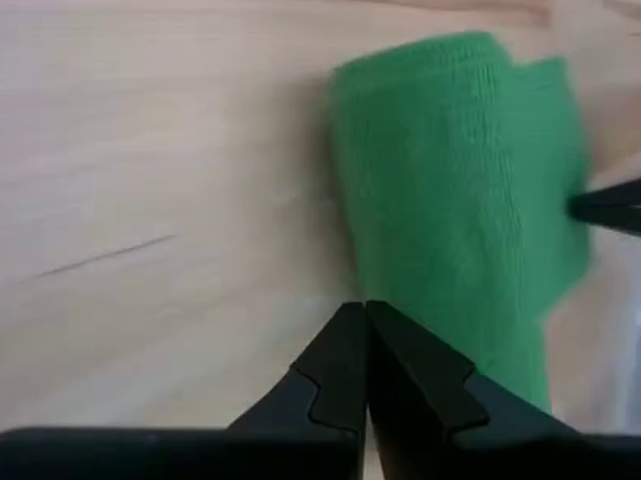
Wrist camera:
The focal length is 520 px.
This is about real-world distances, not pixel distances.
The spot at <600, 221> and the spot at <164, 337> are 0.196m apart.
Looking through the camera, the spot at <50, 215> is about 0.081m away.
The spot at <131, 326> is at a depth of 0.091m.
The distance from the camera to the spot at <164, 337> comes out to 0.096m.
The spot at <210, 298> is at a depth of 0.103m.
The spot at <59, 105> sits 0.081m from the camera.
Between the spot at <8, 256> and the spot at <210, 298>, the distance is 0.038m.
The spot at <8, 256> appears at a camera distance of 0.077m.
